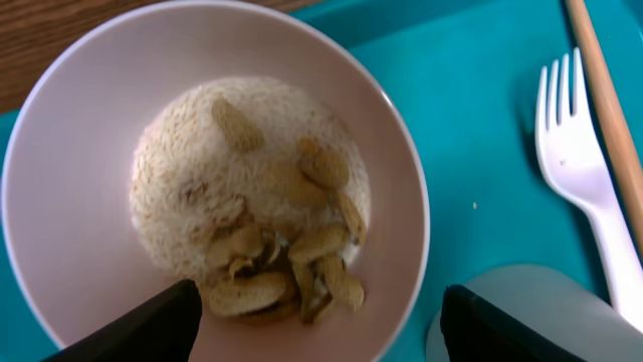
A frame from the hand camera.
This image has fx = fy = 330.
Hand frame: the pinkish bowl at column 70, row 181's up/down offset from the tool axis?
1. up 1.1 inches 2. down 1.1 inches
1
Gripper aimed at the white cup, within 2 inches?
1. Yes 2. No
2
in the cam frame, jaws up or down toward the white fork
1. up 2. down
1
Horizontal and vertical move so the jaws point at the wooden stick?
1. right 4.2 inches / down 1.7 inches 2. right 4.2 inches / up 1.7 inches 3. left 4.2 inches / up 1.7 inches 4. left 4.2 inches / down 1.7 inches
2
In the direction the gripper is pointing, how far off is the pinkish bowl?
0.7 inches
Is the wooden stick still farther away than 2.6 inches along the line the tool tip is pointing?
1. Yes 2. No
2
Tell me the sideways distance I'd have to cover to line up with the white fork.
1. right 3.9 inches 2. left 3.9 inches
1
